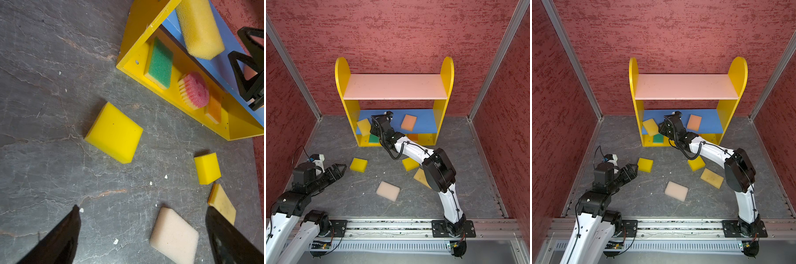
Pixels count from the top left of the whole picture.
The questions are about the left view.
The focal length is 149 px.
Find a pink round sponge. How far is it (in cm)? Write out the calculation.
Pixel: (193, 91)
Edges: (186, 73), (201, 107)
Apparent size = sqrt((201 - 186)**2 + (107 - 73)**2) = 37 px
Real size ~ 10.0 cm
Depth = focal length * real size / apparent size = 149 * 10.0 / 37 = 40.3 cm
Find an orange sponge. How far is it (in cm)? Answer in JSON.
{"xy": [214, 109], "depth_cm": 50.8}
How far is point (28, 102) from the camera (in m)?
0.215
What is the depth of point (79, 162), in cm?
24.1
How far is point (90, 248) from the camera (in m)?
0.224
